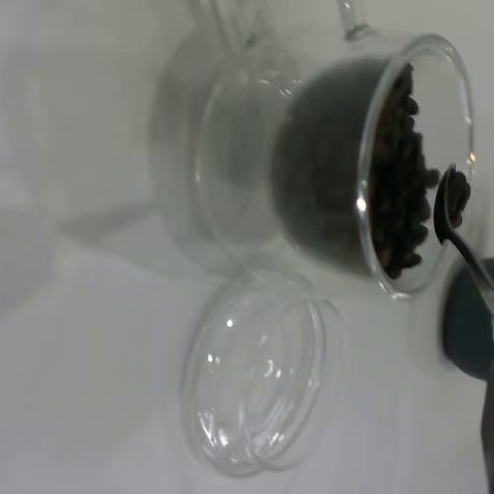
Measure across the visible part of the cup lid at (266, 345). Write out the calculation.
Physical size: about 9.1 cm
Opposite edges: (242, 474), (280, 274)
Size in the image = sqrt((280 - 242)^2 + (474 - 274)^2) = 204 px
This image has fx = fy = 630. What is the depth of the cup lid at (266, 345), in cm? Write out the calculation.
Distance = focal length * physical size / size in the image = 630 * 9.1 / 204 = 28.1 cm
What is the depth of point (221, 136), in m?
0.25
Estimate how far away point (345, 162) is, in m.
0.19
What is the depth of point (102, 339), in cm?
21.2
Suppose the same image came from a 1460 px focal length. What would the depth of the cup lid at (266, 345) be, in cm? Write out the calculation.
Distance = focal length * physical size / size in the image = 1460 * 9.1 / 204 = 65.1 cm
